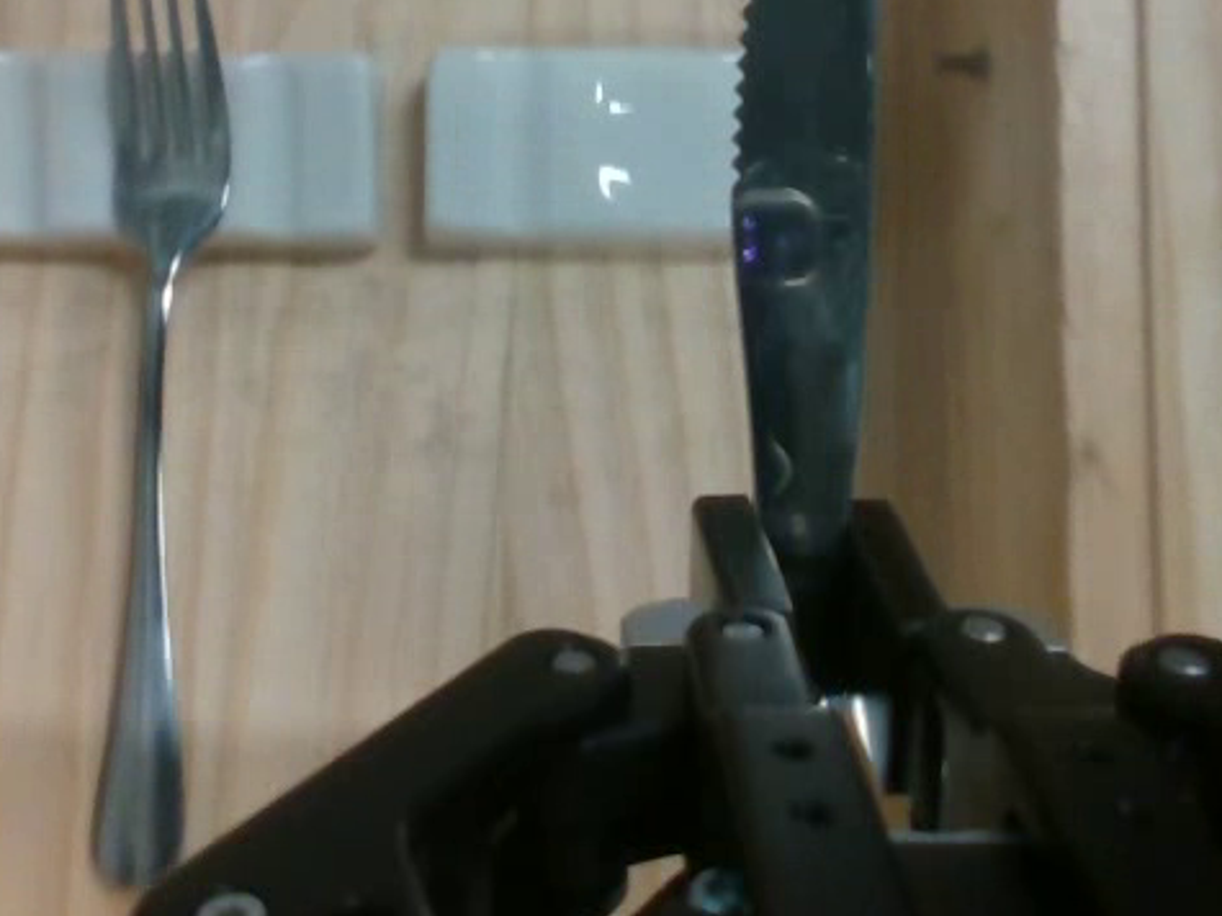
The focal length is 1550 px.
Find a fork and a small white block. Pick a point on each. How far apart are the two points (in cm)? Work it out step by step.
Fork: at (168, 109), depth ≈ 36.2 cm
Small white block: at (574, 147), depth ≈ 36.5 cm
Offset across the image ≈ 9.5 cm
Depth offset = 36.5 - 36.2 = 0.3 cm
Straight-line distance = √(offset across the image² + depth offset²) = √(9.5² + 0.3²) = 9.5 cm
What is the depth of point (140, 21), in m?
0.37
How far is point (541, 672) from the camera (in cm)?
13.4
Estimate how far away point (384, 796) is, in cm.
11.4
